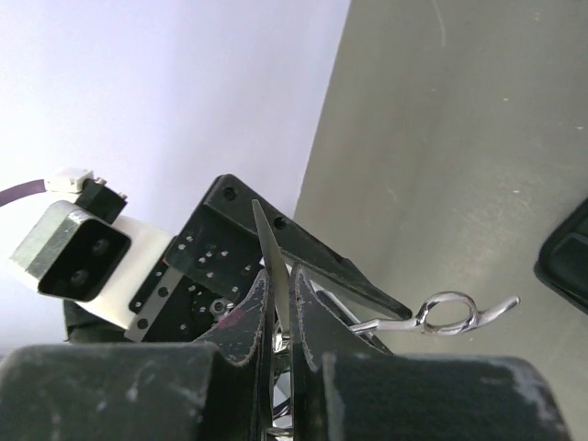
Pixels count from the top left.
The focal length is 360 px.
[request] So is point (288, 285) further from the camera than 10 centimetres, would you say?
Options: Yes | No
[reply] Yes
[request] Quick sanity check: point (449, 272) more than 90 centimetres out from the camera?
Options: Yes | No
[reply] No
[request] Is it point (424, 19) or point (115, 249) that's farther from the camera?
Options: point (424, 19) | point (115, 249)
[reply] point (424, 19)
